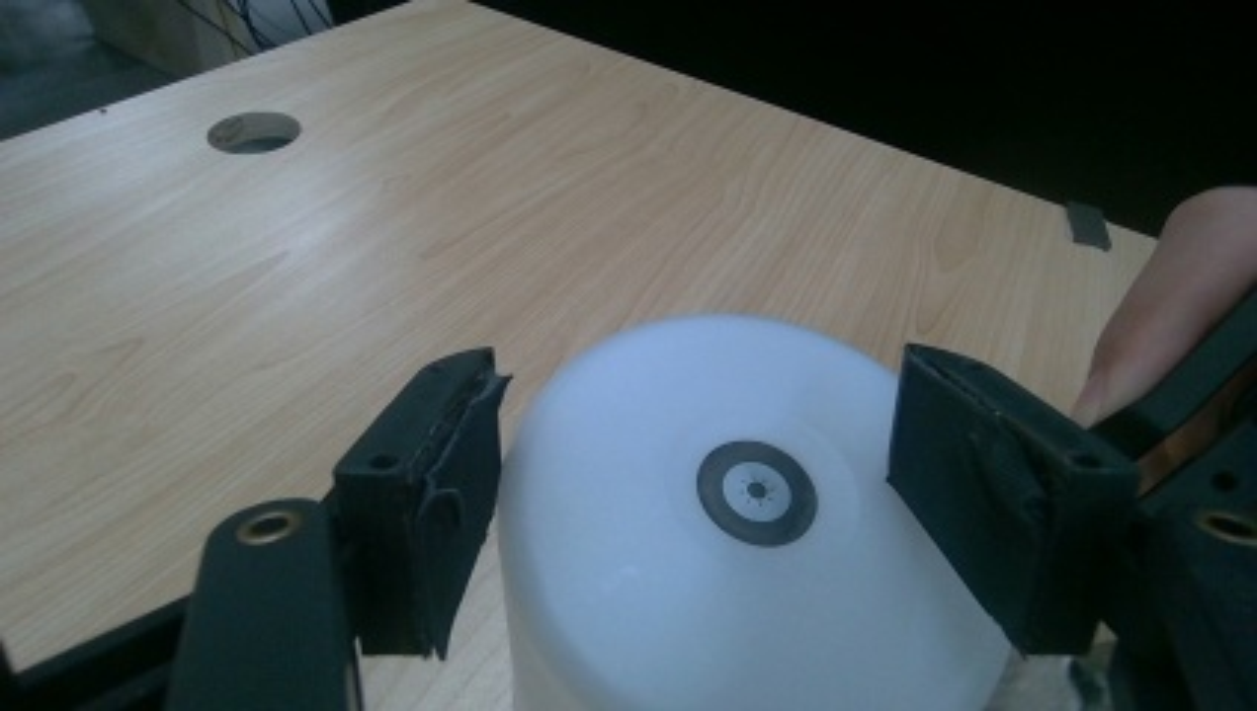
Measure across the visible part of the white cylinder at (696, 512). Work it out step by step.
Real size ≈ 5.7 cm
Edge pixels: (499, 512), (908, 512)
Size in pixels = 908 − 499 = 409 px
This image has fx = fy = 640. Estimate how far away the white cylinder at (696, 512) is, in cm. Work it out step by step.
Distance from the camera = focal length × real size / size in pixels = 640 × 5.7 / 409 = 8.9 cm
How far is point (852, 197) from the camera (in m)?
0.387
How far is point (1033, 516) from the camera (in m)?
0.068
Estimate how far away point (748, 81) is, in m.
0.540
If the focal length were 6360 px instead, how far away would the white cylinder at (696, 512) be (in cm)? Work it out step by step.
Distance from the camera = focal length × real size / size in pixels = 6360 × 5.7 / 409 = 88.6 cm
